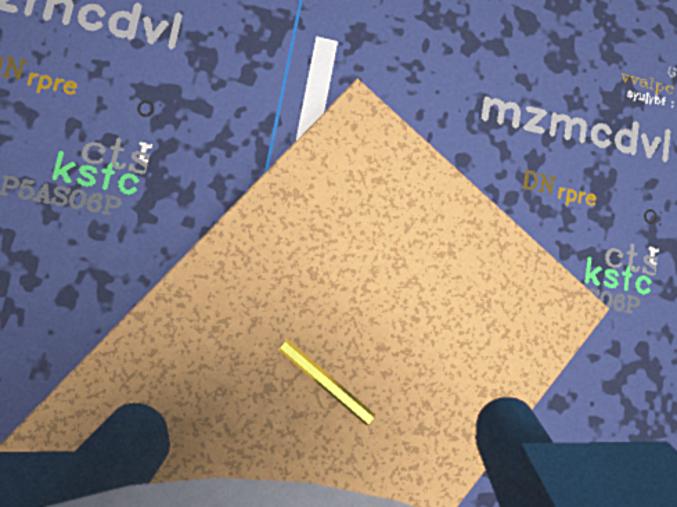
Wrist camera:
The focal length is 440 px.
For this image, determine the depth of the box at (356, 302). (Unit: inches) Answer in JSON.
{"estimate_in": 6.5}
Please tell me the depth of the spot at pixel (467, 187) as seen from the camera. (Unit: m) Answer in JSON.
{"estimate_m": 0.173}
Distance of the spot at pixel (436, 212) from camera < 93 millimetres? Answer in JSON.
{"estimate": false}
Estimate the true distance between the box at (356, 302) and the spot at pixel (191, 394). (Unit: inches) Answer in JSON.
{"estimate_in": 2.6}
